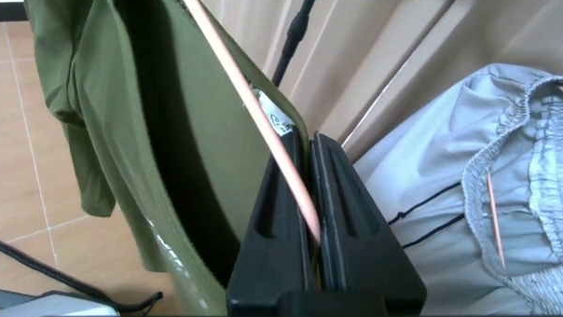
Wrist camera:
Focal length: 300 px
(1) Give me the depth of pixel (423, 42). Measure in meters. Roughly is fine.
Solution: 0.52 m
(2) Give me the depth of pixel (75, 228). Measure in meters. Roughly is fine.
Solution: 1.04 m
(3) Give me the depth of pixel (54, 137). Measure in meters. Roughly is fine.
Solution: 1.19 m
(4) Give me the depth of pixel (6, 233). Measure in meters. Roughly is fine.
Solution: 0.98 m
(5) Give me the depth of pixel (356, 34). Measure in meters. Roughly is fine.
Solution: 0.73 m
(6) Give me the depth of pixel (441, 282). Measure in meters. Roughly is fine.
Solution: 0.38 m
